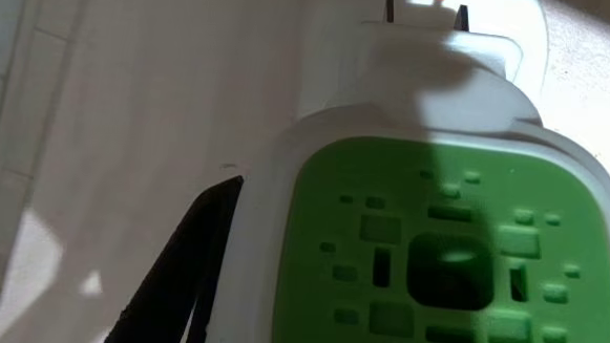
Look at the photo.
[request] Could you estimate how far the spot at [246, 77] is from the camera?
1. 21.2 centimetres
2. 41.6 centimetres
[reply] 1
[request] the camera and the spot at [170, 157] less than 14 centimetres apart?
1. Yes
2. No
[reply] 2
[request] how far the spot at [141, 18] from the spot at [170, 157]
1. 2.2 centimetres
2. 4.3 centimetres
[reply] 2
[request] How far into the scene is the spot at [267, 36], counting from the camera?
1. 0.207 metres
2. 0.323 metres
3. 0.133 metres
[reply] 1
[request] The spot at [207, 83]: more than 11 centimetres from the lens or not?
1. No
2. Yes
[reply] 2
